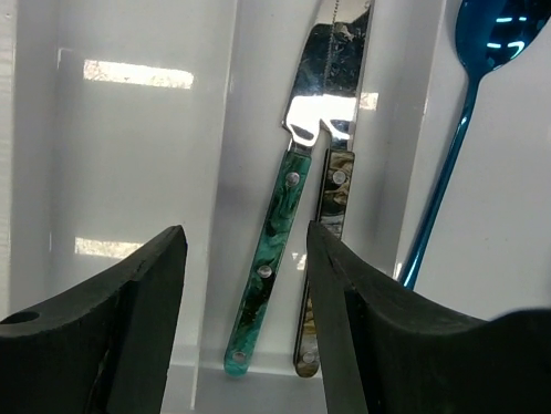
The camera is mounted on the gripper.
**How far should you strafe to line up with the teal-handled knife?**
Maybe 3.5 cm right.

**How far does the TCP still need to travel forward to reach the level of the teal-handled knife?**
Still 7.9 cm.

